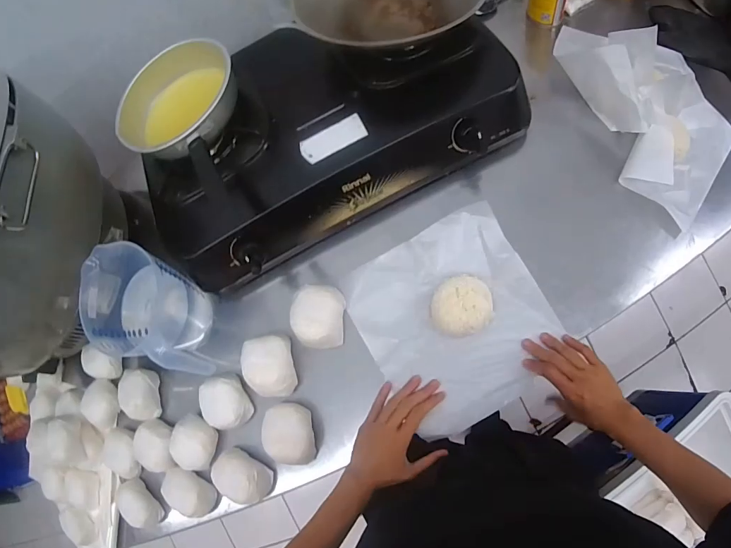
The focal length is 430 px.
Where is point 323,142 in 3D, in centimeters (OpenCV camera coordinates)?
(-5.7, -17.7, 56.3)

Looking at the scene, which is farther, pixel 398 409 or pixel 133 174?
pixel 133 174

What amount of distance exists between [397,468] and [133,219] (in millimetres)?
638

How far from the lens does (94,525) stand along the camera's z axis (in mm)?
602

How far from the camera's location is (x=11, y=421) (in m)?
1.32

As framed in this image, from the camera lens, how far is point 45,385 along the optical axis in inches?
26.58

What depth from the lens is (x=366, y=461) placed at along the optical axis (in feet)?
1.68

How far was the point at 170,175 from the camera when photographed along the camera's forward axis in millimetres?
581

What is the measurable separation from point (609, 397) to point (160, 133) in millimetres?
737

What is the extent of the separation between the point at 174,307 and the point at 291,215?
0.690 feet

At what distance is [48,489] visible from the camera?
0.59m

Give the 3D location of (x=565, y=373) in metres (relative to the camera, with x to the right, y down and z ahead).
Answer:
(0.248, 0.124, 0.489)

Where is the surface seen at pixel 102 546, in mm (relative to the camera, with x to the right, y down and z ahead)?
(-514, 517, 593)

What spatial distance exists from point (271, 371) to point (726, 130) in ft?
2.79

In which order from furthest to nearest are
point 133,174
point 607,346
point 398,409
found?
1. point 607,346
2. point 133,174
3. point 398,409

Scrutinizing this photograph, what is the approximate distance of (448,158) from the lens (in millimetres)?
588

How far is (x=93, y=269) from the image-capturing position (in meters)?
0.53

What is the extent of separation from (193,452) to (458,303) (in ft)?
1.44

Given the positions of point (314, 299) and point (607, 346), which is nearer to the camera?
point (314, 299)

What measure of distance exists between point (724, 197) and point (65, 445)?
1187 mm

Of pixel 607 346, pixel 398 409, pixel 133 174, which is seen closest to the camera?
pixel 398 409

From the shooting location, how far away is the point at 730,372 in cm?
110.5

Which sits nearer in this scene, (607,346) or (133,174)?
(133,174)
